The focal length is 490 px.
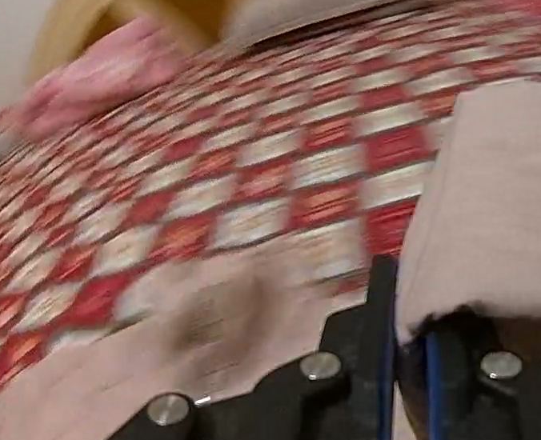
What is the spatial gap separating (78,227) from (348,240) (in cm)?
49.5

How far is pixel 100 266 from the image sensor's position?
25.33 inches

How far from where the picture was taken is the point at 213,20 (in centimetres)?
166.9

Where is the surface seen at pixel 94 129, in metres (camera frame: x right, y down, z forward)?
(-0.507, -0.233, 1.305)

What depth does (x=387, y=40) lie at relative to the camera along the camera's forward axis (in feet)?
3.457

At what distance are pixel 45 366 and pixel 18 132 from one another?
1346 millimetres

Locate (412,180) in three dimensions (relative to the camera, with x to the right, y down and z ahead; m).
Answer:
(0.164, -0.045, 0.546)

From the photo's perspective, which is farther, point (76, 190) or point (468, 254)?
point (76, 190)

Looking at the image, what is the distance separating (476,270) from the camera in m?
0.089

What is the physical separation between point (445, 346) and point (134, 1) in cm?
187.3

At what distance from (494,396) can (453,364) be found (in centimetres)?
1.0

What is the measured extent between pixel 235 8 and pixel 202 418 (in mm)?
1741

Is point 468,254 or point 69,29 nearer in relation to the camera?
point 468,254

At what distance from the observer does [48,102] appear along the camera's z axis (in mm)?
1467

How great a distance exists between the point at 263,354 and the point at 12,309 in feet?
1.450

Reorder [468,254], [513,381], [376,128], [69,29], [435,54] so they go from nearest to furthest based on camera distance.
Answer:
1. [513,381]
2. [468,254]
3. [376,128]
4. [435,54]
5. [69,29]

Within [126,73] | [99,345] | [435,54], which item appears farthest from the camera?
[126,73]

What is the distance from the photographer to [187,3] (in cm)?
164.6

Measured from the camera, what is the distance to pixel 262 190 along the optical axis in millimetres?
657

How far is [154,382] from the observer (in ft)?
1.331

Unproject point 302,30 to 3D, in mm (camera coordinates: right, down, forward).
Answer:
(76, -533, 1312)

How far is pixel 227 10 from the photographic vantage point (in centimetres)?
164.2

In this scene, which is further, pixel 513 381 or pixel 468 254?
pixel 468 254
